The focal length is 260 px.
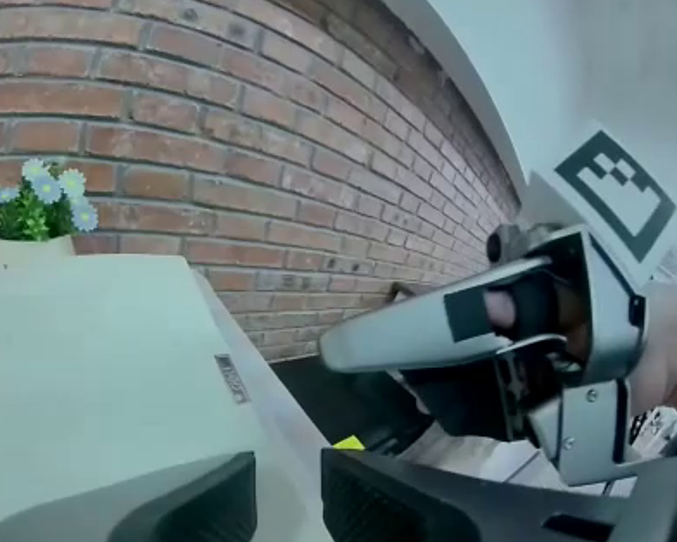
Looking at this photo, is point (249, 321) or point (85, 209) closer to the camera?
point (85, 209)

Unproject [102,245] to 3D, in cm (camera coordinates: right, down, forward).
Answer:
(-38.9, -6.4, 33.7)

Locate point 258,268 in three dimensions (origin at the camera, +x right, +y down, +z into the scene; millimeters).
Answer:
(-181, -10, 582)

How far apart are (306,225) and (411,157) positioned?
419 millimetres

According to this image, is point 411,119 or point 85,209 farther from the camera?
point 411,119

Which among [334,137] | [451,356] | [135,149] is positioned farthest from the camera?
[334,137]

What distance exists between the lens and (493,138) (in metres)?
1.009

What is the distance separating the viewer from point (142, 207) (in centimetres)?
37.0

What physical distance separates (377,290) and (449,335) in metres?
0.866

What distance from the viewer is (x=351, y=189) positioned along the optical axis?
0.689 meters

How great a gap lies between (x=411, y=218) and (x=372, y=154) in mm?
308

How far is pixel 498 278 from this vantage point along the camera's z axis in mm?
99

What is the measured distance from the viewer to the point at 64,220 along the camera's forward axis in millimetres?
222

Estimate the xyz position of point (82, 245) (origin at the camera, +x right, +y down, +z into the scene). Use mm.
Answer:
(-412, -66, 311)

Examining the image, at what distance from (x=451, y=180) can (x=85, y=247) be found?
1140 millimetres

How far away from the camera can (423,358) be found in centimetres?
10.1

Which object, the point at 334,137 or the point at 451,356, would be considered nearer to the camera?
the point at 451,356

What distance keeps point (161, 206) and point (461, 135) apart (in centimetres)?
102.5

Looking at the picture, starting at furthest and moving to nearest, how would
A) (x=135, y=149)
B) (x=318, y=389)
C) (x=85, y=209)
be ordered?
1. (x=318, y=389)
2. (x=135, y=149)
3. (x=85, y=209)

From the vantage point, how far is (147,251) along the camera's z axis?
1.304 ft

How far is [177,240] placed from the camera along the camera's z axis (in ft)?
1.417

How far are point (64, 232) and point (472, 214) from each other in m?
1.464

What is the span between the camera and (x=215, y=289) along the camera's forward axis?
521mm
